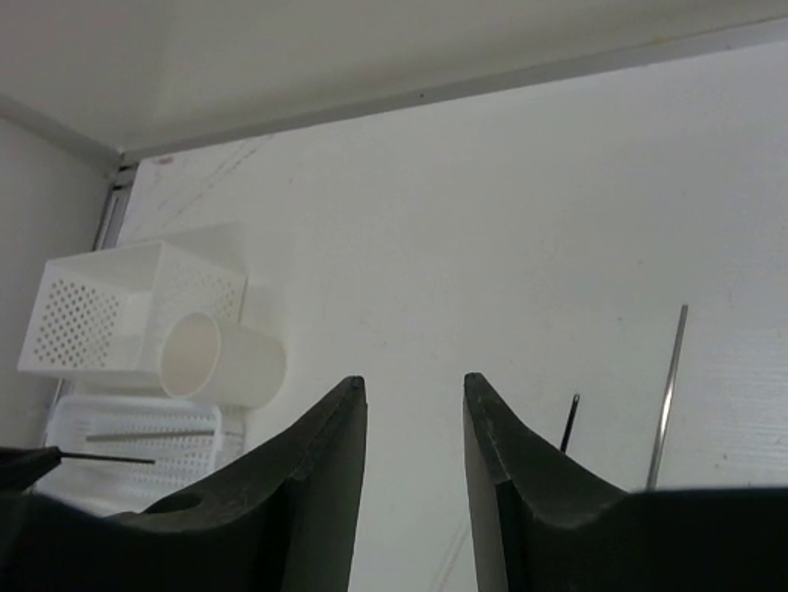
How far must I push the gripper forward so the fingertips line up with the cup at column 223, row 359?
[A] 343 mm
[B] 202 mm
[B]

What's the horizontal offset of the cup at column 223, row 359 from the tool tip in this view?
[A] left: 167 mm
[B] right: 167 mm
[A]

